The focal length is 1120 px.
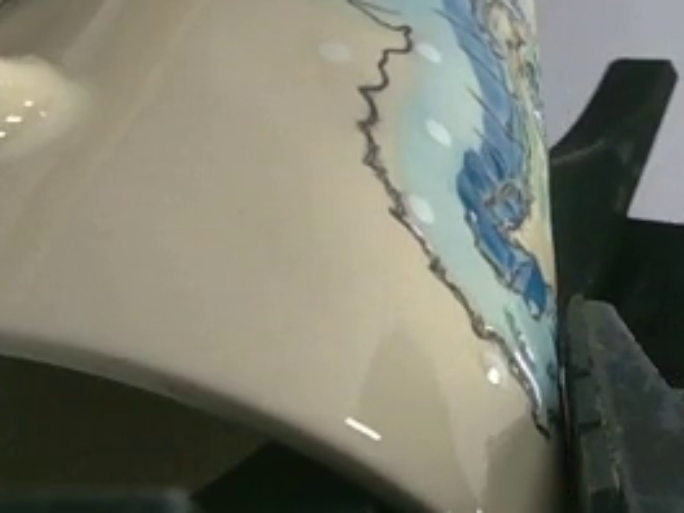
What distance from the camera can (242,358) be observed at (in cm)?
8.2

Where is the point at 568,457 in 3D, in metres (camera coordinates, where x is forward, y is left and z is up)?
(0.102, -0.021, -0.018)

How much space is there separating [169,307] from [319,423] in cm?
1.4

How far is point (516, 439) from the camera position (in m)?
0.096

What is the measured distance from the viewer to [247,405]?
8.0 cm

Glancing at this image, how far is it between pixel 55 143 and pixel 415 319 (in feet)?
0.105

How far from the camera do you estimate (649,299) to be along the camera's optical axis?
0.309 meters

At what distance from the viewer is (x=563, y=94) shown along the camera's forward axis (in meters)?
0.799

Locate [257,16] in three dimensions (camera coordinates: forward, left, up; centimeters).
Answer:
(11.5, 0.8, 2.4)

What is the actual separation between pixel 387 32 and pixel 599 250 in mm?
200

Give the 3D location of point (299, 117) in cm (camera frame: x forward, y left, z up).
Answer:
(10.4, 0.4, 1.3)

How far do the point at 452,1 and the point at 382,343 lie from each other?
61 mm

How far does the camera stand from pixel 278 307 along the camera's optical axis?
0.087m

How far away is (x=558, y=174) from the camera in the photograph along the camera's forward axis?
296 millimetres

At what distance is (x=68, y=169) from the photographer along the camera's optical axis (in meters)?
0.091

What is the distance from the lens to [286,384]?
3.23 inches

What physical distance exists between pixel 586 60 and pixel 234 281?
737 millimetres
